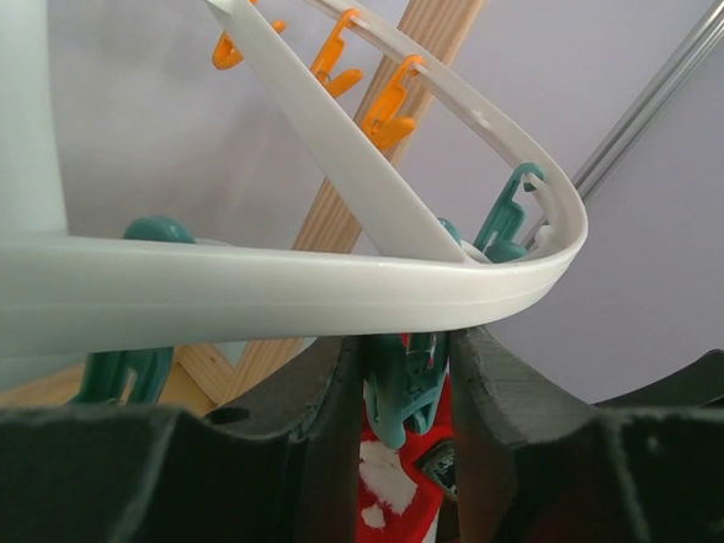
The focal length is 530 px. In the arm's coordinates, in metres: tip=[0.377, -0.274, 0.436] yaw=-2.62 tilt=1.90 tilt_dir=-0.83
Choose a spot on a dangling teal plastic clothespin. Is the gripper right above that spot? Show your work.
Dangling teal plastic clothespin: pixel (148, 363)
Spot straight below the gripper: (408, 312)
Offset right in the image ≈ -0.051 m
Offset up in the image ≈ -0.050 m
Image right, in the arm's axes = (cos(yaw), sin(yaw)) = (cos(-2.62), sin(-2.62)) = (-0.867, -0.498)
Image up, in the arm's axes = (-sin(yaw), cos(yaw)) = (0.498, -0.867)
Move = offset right * image right + offset up * image up = -0.051 * (-0.867, -0.498) + (-0.050) * (0.498, -0.867) = (0.019, 0.069) m
Target = tip + move = (0.377, -0.274) + (0.019, 0.069) = (0.396, -0.205) m
Length of the move = sqrt(0.019^2 + 0.069^2) = 0.072 m
Lined up (within 0.02 m)? 0.072 >= 0.02, so no
